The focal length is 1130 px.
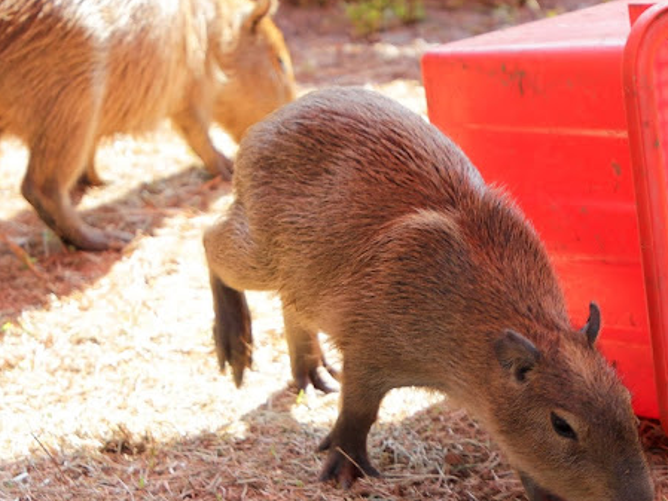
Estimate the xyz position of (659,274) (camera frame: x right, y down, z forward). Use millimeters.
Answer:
(909, 67, 3186)

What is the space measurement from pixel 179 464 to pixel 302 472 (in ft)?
1.31

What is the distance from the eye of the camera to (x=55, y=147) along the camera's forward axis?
516 cm

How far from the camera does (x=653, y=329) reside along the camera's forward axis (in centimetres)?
325

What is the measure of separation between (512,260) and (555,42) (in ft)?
2.79

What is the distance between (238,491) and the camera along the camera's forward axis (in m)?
3.40

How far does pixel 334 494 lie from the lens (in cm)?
336

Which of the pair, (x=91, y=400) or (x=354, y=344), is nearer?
(x=354, y=344)

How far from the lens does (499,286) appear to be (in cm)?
317

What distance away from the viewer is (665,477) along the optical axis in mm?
3406

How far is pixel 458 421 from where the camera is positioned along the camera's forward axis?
385cm

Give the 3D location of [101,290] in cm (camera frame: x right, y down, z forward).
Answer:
(-106, 18, 513)

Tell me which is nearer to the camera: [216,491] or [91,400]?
[216,491]

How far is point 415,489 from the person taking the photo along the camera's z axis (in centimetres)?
339

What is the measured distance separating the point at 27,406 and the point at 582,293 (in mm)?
2022

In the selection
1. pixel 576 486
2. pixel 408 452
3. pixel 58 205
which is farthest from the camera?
pixel 58 205

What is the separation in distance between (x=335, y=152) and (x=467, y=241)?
1.86 feet

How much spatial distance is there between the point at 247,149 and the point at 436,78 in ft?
2.44

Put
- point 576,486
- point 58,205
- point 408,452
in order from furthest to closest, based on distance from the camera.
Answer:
point 58,205
point 408,452
point 576,486

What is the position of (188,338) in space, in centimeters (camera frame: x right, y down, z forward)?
(-60, 36, 463)

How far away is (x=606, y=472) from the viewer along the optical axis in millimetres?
2904

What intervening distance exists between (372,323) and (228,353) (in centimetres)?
93
